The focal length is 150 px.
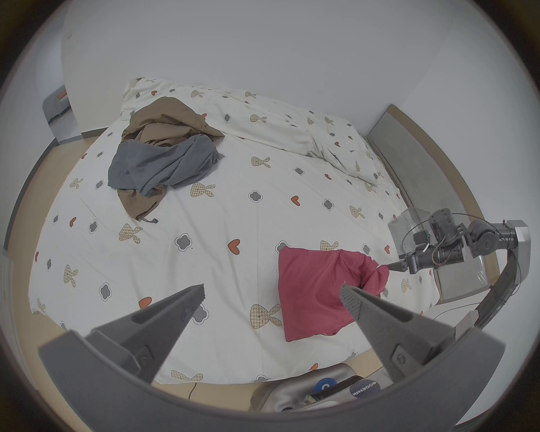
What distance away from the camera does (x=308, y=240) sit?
0.458 metres

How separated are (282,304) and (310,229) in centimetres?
25.7

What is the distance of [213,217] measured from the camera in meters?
0.410

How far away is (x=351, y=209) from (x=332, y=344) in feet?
1.679

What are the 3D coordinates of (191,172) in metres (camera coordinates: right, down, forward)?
(-0.248, -0.141, 0.415)

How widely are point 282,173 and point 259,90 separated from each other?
0.748 metres

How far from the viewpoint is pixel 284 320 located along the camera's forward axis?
0.303 metres

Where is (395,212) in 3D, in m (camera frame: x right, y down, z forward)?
(0.734, -0.029, 0.692)

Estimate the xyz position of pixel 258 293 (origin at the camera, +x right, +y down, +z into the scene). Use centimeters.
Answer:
(-3.0, 19.2, 34.2)

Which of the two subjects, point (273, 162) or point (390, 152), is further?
point (390, 152)

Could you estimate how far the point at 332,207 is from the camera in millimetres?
556

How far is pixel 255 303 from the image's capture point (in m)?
0.328

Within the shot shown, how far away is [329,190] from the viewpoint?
60.2cm

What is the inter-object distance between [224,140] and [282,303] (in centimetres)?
66.2

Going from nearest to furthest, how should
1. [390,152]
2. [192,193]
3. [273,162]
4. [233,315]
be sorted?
[233,315]
[192,193]
[273,162]
[390,152]

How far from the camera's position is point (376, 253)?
504mm

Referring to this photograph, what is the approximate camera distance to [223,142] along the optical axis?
59.1 centimetres

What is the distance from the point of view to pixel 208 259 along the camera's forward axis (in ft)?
1.154

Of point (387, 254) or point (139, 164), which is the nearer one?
point (139, 164)

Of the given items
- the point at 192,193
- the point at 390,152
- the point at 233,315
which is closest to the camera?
the point at 233,315

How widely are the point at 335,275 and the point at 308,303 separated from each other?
106 mm

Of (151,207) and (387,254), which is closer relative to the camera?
(151,207)

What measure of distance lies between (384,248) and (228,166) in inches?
28.87
